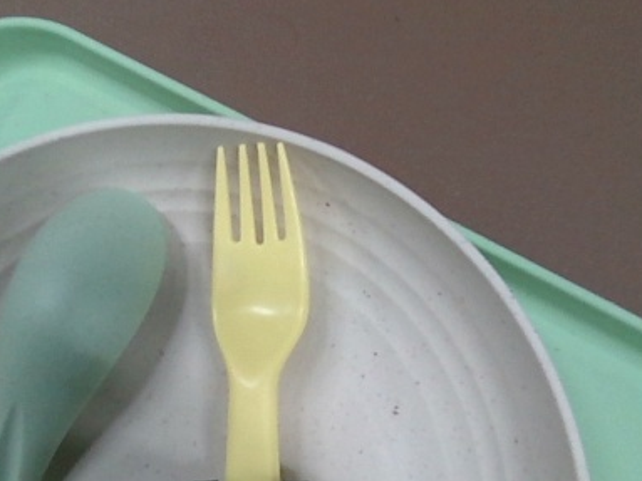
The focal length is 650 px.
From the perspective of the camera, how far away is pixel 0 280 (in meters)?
0.16

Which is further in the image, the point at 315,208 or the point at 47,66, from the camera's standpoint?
the point at 47,66

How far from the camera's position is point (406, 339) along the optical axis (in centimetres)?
15.7

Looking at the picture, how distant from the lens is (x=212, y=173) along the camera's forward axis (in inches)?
6.20

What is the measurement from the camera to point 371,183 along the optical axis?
145 mm

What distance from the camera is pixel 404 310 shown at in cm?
15.6

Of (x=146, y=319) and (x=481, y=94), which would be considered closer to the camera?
(x=146, y=319)

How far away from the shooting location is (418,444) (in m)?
0.15

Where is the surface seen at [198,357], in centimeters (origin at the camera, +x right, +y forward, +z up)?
(-3.1, 16.1, -3.0)

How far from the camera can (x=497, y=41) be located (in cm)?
19.9

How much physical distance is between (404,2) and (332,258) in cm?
9.0

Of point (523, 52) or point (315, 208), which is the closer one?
point (315, 208)

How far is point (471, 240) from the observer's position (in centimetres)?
17.3

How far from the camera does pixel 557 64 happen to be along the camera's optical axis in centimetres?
19.8

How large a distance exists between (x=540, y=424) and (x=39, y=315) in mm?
114

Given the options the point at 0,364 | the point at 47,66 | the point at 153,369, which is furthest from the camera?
the point at 47,66

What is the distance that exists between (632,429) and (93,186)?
153 millimetres

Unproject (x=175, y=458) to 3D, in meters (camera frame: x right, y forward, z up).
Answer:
(-0.036, 0.156, -0.054)

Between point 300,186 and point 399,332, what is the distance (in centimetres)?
4.2

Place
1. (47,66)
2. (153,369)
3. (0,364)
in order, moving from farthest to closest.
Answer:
(47,66)
(153,369)
(0,364)

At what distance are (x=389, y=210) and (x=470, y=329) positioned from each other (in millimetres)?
33

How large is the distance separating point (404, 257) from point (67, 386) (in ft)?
0.27

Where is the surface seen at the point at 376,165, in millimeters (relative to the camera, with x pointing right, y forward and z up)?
(16, 188, 21)
